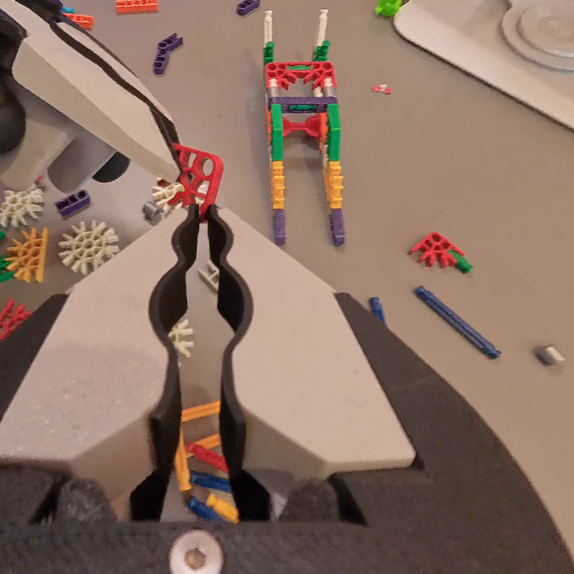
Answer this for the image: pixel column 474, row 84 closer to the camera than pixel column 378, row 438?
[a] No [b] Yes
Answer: [a] No
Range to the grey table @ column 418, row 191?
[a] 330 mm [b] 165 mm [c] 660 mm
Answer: [a] 330 mm
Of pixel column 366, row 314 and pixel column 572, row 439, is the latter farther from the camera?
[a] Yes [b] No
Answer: [a] Yes
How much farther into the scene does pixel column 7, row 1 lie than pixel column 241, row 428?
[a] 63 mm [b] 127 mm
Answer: [a] 63 mm
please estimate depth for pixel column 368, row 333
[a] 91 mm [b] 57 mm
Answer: [a] 91 mm
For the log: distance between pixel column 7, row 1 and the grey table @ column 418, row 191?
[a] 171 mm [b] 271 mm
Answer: [b] 271 mm
